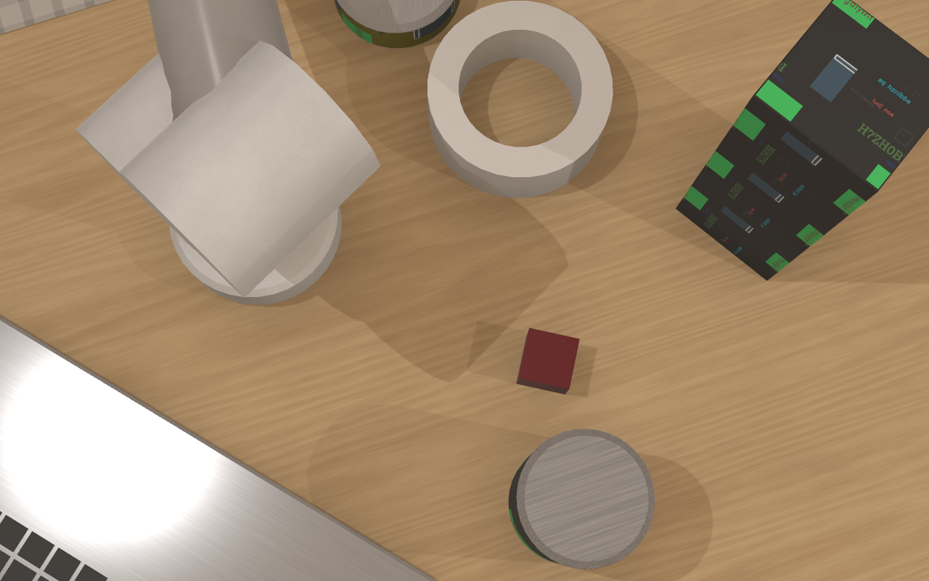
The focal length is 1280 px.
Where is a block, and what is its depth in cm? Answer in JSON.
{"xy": [548, 361], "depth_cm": 77.0}
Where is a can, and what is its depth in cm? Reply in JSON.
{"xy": [582, 500], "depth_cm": 67.7}
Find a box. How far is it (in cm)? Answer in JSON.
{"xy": [813, 139], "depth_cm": 60.4}
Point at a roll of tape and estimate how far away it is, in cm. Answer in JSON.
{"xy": [537, 43], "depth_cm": 81.0}
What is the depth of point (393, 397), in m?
0.797
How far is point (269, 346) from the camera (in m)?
0.802
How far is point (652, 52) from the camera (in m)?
0.841
